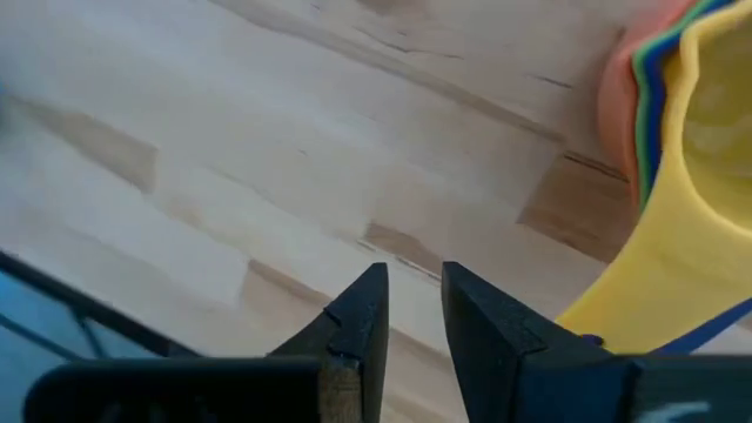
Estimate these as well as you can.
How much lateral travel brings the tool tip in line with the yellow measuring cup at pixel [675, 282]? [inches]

Best guess: 3 in right.

